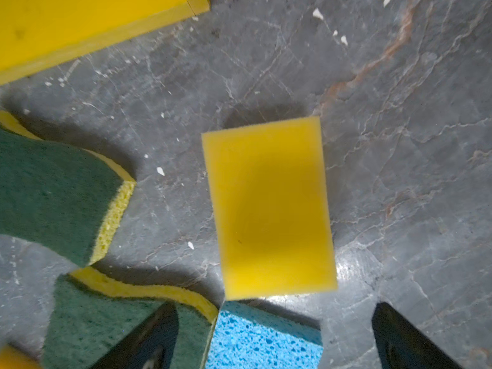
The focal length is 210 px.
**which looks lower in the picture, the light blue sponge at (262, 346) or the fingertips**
The light blue sponge at (262, 346).

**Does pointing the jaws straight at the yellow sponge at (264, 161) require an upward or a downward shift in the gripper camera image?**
Up.

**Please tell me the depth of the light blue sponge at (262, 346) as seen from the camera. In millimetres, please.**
148 mm.

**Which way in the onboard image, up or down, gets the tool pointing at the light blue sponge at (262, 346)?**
Down.

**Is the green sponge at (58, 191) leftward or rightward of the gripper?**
Left.

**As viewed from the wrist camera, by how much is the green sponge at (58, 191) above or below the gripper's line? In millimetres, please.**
24 mm up.

